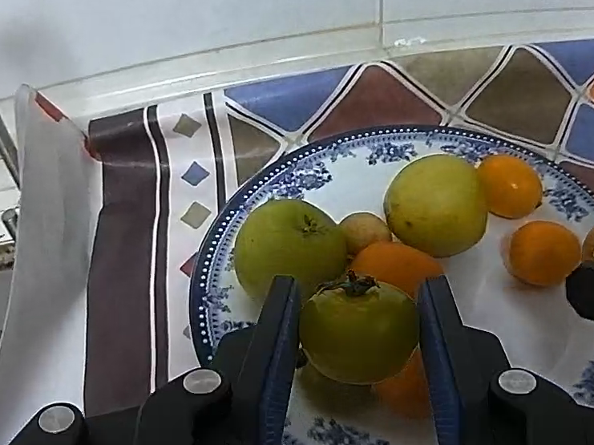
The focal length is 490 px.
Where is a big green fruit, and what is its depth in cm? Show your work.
Position in the image: (285, 236)
Edge pixels: (234, 252), (345, 244)
Apparent size = √((345 − 234)² + (252 − 244)²) = 111 px
Physical size ≈ 4.6 cm
Depth = focal length × physical size / apparent size = 490 × 4.6 / 111 = 20.3 cm
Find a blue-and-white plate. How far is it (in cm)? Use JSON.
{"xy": [344, 439], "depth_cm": 16.2}
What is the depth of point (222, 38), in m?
0.292
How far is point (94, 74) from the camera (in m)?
0.279
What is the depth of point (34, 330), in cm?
17.5
